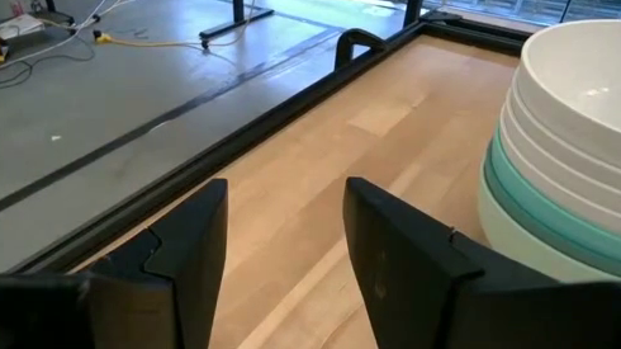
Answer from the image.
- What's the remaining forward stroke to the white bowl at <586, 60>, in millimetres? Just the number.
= 190
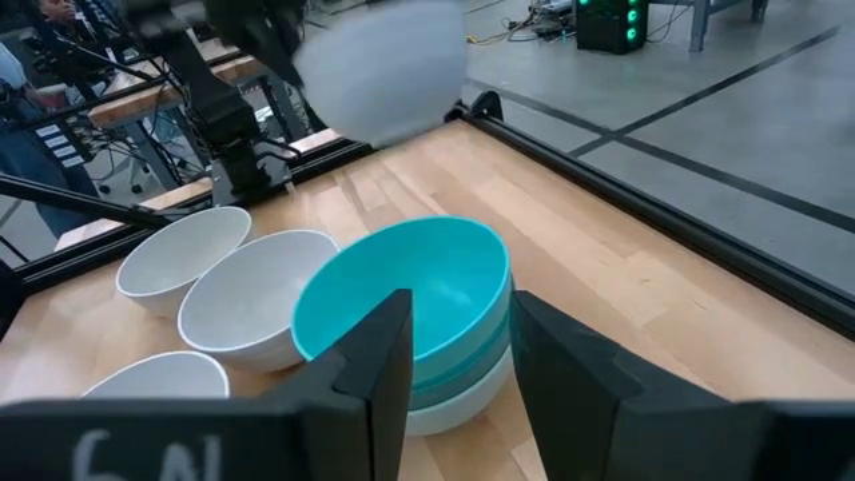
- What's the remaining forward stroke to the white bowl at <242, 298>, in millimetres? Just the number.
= 285
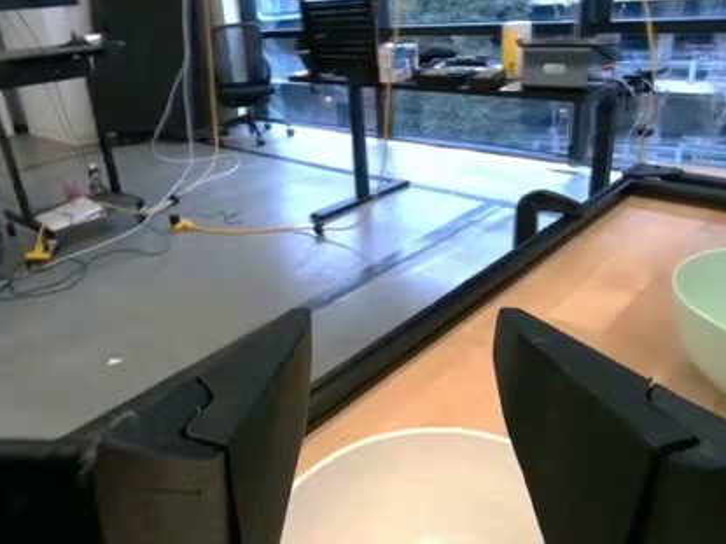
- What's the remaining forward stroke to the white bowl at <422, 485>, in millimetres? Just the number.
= 116
